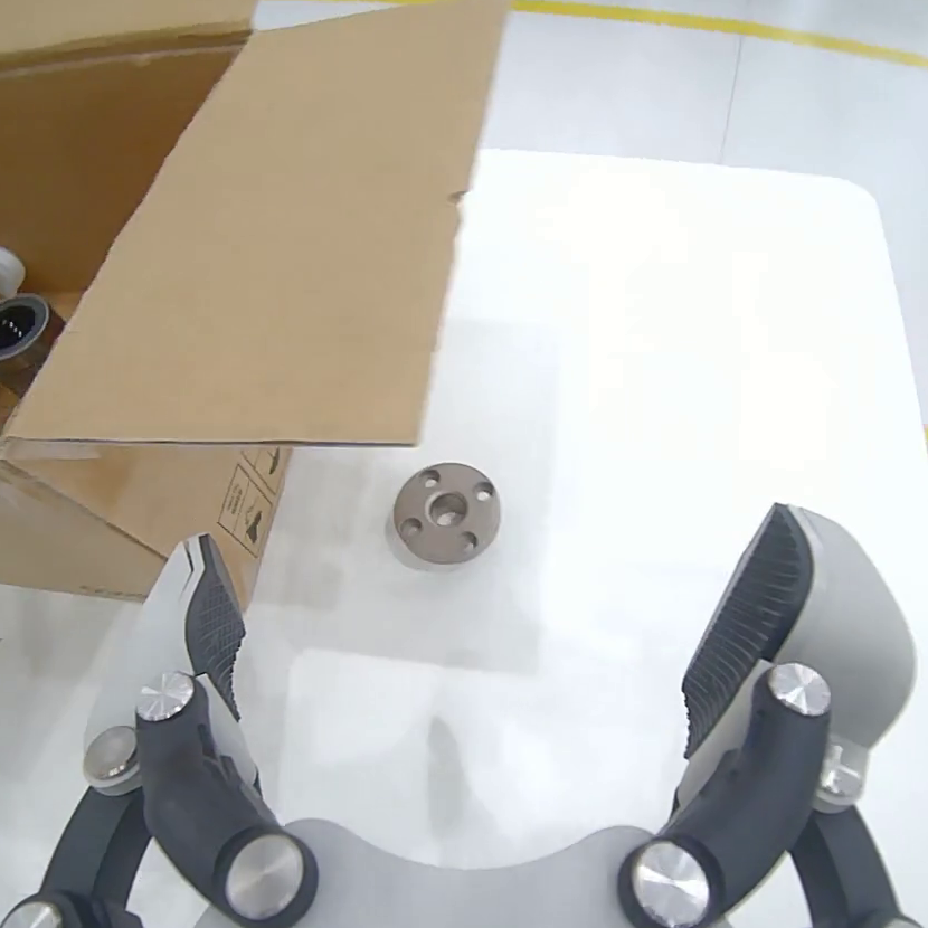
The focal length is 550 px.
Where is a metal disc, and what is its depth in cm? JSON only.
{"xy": [450, 508], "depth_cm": 29.2}
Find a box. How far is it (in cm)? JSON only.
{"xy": [51, 77], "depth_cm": 26.1}
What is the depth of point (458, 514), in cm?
29.1
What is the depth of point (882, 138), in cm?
140.0
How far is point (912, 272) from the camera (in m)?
1.181
